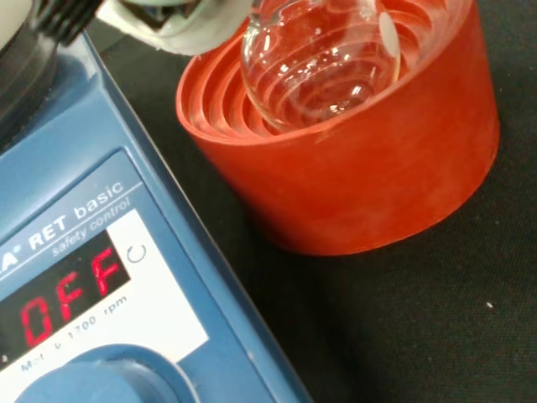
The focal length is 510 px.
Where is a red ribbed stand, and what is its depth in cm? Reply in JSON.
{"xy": [357, 182], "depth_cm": 13.4}
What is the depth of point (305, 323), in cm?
14.6
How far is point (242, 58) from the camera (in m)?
0.16
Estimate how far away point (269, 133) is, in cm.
16.5
